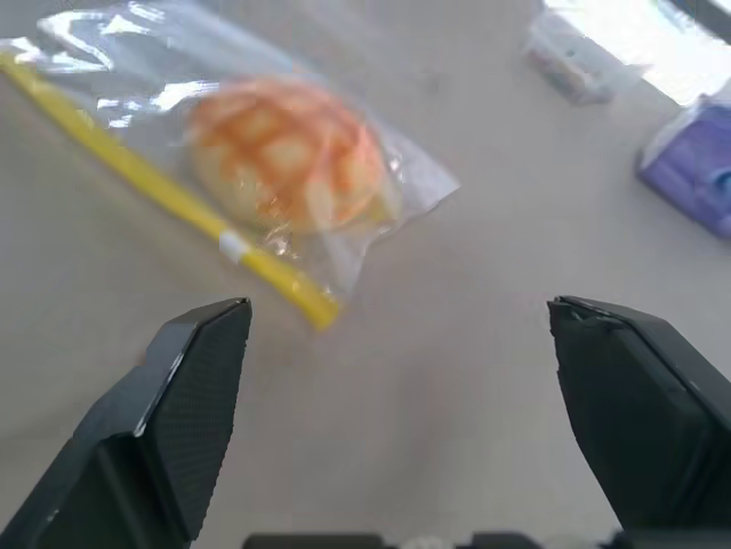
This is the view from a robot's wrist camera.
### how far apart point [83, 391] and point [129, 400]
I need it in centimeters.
Around 10.3 centimeters

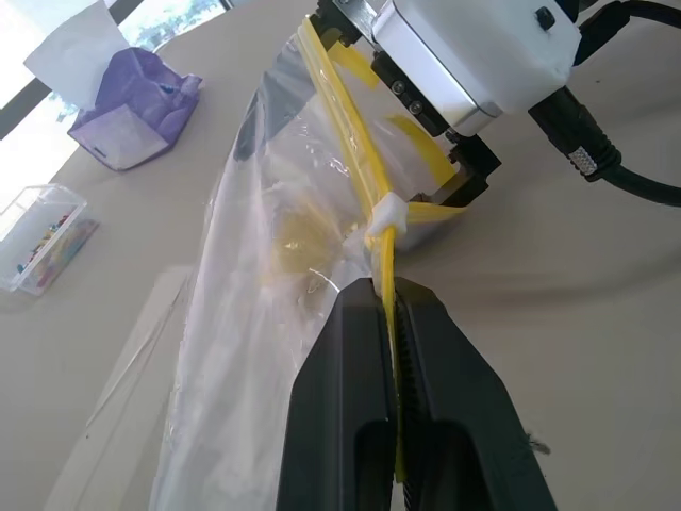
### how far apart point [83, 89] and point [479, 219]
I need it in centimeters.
Around 40.2 centimeters

